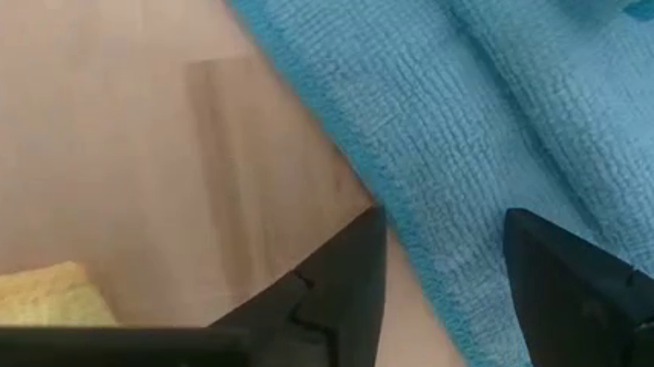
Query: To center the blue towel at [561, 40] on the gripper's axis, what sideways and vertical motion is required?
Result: right by 2.4 centimetres / up by 3.8 centimetres
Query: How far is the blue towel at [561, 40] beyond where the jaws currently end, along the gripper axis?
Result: 1.0 centimetres
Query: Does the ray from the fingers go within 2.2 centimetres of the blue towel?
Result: no
